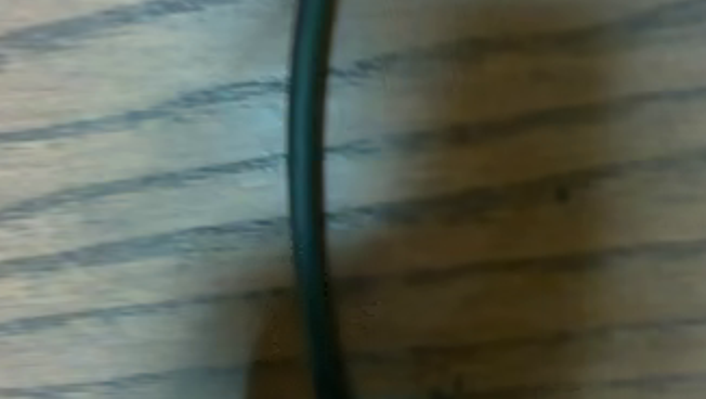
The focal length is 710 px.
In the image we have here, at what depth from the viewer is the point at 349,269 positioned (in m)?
0.093

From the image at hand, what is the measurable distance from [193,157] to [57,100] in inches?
0.75

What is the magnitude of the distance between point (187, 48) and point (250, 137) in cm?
1.3

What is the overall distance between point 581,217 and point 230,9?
5.1 cm

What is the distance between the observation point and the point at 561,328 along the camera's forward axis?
92mm

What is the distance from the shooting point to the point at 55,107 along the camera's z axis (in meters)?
0.092

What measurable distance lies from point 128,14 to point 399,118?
36mm

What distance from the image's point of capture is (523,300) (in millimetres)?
92

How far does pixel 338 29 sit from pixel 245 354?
0.046 metres

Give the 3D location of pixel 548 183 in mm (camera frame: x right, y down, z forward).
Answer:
(25, -2, 88)

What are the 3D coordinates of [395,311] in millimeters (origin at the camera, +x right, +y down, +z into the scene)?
(6, 15, 94)

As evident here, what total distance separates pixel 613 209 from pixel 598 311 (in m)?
0.014

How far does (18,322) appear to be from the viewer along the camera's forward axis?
0.100 meters

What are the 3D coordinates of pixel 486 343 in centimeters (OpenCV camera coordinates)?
(1.8, 1.9, 9.4)

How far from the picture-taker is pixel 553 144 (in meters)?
0.087

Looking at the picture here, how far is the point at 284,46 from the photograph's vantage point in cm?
8.7

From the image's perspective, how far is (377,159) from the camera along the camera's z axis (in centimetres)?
8.9

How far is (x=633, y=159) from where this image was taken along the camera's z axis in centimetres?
8.6
